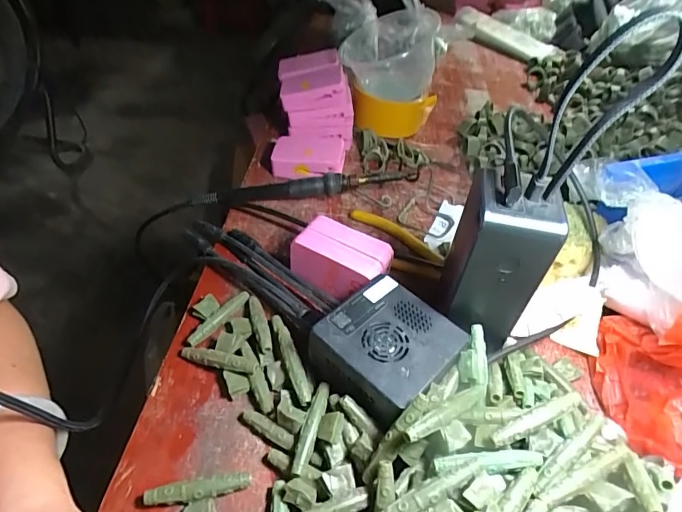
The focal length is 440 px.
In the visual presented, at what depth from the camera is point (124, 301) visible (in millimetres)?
1173

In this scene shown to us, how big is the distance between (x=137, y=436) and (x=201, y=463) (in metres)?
0.04

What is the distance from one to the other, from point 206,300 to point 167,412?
84 millimetres

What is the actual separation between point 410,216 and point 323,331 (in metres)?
0.20

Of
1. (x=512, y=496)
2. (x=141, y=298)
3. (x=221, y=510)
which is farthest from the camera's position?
(x=141, y=298)

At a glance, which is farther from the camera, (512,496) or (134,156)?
(134,156)

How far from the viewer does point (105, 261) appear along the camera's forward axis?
1.29 meters

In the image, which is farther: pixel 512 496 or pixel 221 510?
pixel 221 510

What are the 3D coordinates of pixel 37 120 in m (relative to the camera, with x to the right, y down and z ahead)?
(-1.089, -0.486, 1.594)

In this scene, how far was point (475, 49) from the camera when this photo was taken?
70.9 centimetres

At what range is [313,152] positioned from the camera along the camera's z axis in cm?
44.6

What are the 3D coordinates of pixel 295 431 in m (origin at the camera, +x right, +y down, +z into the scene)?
(-0.027, 0.104, 0.264)

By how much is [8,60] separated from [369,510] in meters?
1.83

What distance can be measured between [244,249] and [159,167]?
1.35 m

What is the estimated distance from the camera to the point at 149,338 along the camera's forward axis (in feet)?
3.09

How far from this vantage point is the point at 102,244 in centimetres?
134.2

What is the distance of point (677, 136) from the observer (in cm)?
52.5

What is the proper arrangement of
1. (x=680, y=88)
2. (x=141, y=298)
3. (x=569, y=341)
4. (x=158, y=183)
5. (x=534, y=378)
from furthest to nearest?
1. (x=158, y=183)
2. (x=141, y=298)
3. (x=680, y=88)
4. (x=569, y=341)
5. (x=534, y=378)

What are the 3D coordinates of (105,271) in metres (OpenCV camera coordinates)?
(-0.667, 0.043, 1.258)

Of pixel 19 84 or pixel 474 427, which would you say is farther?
pixel 19 84

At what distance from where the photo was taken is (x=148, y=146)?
64.64 inches

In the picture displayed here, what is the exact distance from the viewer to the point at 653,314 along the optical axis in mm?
316

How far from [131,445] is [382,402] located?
0.15 m
